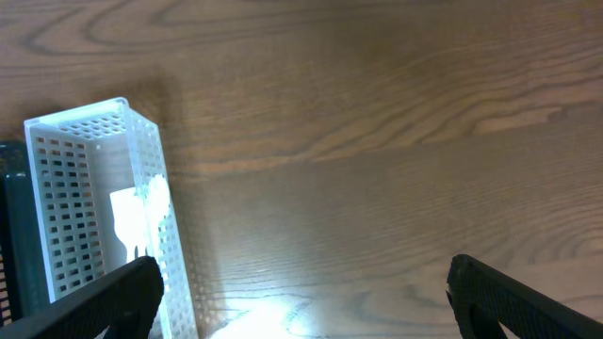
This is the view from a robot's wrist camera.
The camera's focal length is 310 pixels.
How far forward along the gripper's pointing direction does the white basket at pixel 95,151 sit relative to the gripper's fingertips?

32.6 centimeters.

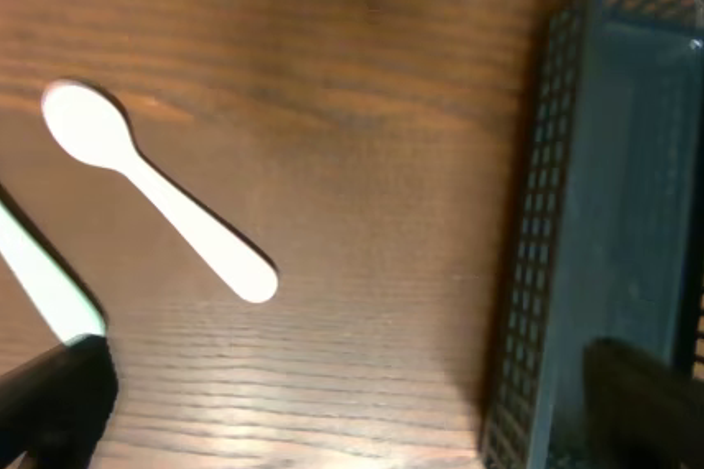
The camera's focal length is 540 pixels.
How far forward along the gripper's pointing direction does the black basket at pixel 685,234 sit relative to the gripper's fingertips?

18.6 centimeters.

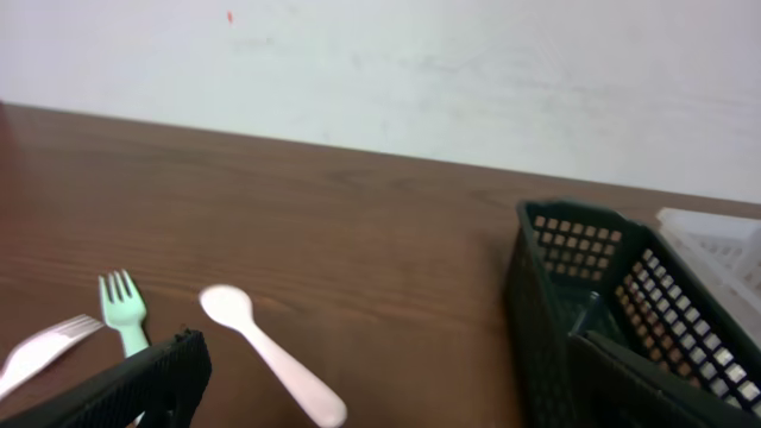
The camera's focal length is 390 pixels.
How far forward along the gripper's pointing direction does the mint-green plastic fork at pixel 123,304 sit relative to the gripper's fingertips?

16.1 centimeters.

